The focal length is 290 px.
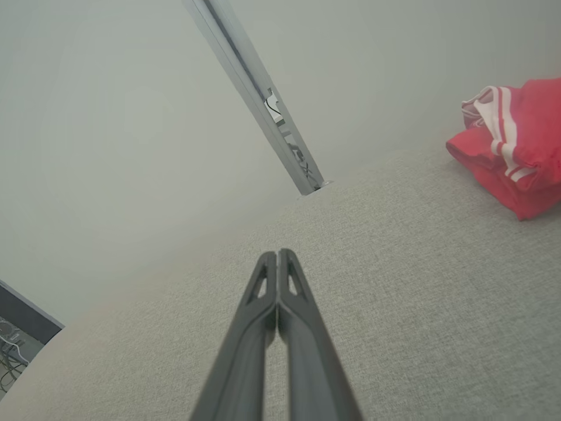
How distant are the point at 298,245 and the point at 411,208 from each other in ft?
0.403

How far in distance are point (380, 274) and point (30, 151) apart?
79.7 cm

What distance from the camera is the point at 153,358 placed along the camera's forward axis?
311 mm

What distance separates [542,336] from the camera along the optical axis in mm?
150

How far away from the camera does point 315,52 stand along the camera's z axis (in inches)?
21.95

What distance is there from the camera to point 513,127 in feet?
0.717

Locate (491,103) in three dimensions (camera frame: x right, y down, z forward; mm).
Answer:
(190, -96, 258)

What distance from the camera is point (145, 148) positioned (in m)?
0.643

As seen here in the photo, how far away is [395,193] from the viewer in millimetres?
312

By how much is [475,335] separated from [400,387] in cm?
5.3

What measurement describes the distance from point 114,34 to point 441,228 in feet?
2.083

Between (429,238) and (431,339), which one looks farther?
(429,238)

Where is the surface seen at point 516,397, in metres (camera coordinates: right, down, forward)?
(0.114, 0.090, 0.135)

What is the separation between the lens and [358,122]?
0.632 metres

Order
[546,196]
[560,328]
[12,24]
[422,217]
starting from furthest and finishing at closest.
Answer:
[12,24]
[422,217]
[546,196]
[560,328]

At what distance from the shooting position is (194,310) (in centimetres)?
34.2

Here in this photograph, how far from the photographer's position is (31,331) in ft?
3.690

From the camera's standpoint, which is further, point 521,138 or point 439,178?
point 439,178

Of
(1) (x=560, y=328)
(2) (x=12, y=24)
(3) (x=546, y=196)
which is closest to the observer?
(1) (x=560, y=328)

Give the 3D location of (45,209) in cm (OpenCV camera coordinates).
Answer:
(-60.6, -0.4, 71.6)

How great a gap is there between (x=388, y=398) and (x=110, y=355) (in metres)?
0.369

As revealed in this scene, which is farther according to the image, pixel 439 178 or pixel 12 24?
pixel 12 24

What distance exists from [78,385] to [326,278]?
374mm
